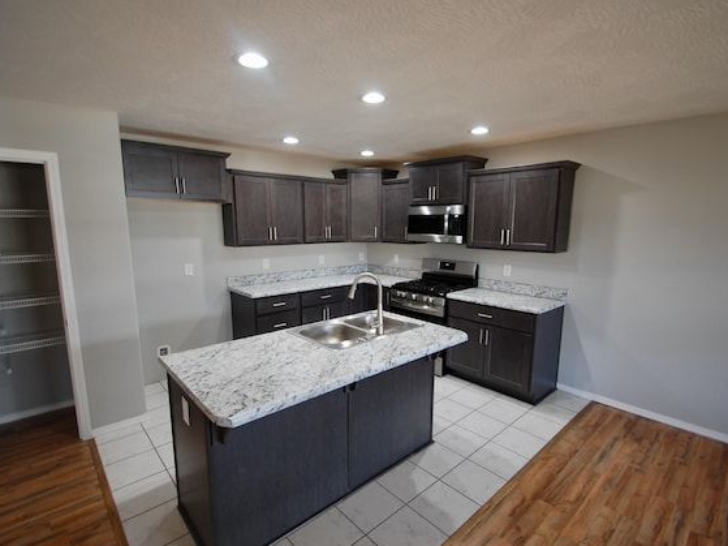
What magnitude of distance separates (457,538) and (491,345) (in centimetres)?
187

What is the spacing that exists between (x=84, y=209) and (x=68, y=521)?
198cm

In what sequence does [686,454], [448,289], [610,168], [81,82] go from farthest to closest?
[448,289]
[610,168]
[686,454]
[81,82]

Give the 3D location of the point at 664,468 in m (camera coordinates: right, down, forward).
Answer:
(2.06, 1.34, 2.53)

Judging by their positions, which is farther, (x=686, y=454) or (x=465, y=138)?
(x=465, y=138)

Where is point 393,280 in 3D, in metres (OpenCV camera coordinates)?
(0.39, 0.10, 4.81)

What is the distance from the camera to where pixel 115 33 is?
5.17 ft

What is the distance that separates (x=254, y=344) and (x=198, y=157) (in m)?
2.19

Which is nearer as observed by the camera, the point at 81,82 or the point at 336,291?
the point at 81,82

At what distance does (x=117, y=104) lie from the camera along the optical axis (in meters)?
2.53

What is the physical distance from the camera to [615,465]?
2.55m

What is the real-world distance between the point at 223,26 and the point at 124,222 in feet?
6.32

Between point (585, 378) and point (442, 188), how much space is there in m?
2.36

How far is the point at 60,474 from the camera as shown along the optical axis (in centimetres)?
249

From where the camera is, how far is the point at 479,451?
8.88 ft

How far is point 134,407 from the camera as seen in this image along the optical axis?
10.1 feet

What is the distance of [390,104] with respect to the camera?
8.28ft

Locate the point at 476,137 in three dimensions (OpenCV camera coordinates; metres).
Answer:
(1.06, -1.28, 3.48)

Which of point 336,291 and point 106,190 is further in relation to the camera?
point 336,291

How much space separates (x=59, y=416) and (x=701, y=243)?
5.37m

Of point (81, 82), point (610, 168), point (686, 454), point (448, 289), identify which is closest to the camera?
point (81, 82)

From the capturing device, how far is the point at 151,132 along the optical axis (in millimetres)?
3308

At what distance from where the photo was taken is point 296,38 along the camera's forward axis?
1610 millimetres
